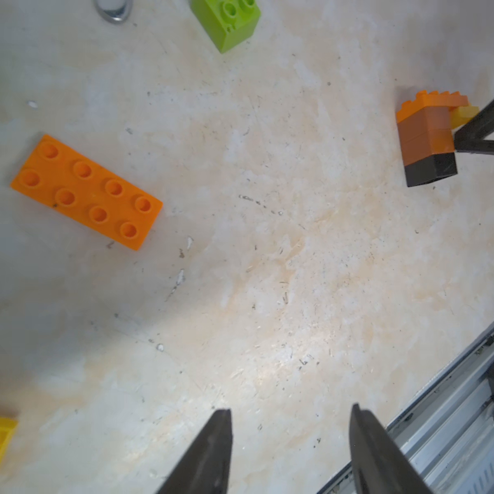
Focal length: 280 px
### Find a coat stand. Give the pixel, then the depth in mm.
There isn't a coat stand in this view.

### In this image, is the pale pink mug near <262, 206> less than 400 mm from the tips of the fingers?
The camera can't see the pale pink mug from here.

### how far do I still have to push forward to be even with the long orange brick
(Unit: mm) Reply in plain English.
85 mm ahead.

